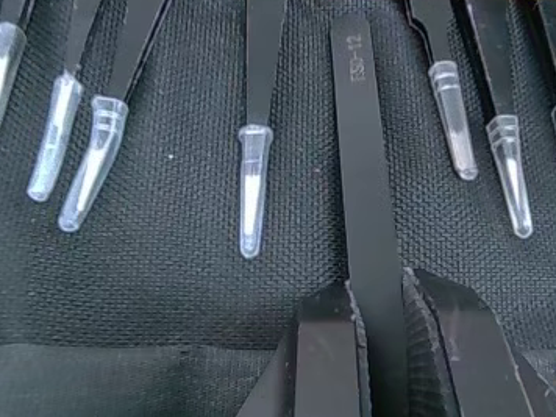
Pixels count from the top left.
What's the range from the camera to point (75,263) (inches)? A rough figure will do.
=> 4in
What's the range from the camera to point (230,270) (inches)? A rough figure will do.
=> 4in
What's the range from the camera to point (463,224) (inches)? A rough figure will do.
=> 5in
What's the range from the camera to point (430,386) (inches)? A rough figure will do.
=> 3in
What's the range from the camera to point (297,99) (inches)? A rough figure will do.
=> 5in
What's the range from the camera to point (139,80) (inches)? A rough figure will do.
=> 5in
